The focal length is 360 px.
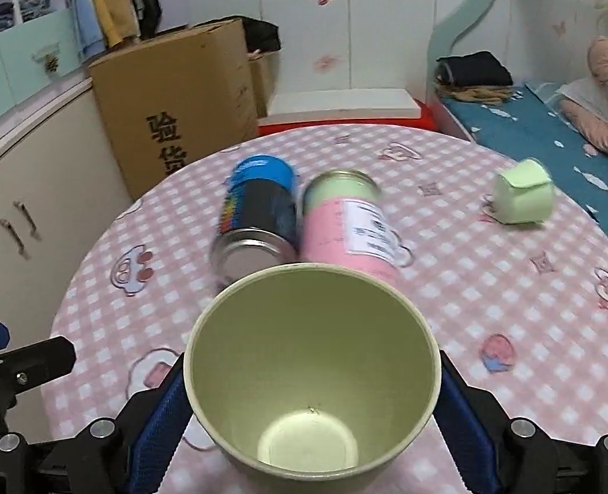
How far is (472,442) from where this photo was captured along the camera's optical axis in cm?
7.0

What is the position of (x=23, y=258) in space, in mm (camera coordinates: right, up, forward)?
(-690, -18, 670)

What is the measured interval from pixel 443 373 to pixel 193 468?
164 mm

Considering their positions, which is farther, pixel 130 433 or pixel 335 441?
pixel 335 441

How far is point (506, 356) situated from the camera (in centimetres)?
20.8

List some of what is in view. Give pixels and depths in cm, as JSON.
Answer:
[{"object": "pink checked table", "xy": [543, 354], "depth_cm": 20.3}, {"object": "small green lid-like cup", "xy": [521, 195], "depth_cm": 27.4}, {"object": "pale green cup", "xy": [312, 382], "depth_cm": 15.0}]

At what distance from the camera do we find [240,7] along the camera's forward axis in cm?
133.6

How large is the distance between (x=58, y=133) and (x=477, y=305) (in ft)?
3.474

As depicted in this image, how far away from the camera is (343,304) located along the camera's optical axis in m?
0.130

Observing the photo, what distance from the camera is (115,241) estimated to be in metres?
0.349

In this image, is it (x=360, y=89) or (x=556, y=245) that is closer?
(x=556, y=245)

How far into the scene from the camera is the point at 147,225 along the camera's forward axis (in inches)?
14.30

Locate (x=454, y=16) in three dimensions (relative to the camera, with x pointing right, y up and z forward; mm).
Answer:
(685, 1078, 1280)

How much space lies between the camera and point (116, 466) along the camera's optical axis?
2.38 inches

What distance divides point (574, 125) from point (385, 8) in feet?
3.244

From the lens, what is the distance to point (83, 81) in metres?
0.947

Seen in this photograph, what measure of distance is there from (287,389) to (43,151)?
0.967m

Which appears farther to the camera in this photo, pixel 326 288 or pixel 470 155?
pixel 470 155
